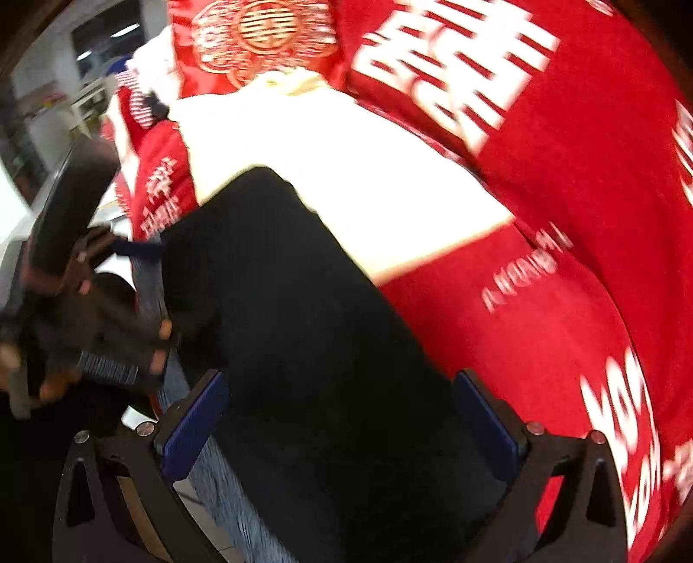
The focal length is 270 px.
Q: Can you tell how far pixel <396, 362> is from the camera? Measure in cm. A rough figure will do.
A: 19 cm
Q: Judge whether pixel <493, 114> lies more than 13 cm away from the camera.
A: yep
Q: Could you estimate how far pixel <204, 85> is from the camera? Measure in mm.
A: 369 mm
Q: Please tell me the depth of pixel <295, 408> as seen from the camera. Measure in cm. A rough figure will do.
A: 18 cm
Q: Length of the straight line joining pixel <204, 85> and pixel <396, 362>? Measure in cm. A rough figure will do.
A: 61 cm
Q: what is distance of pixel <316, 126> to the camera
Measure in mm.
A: 366 mm
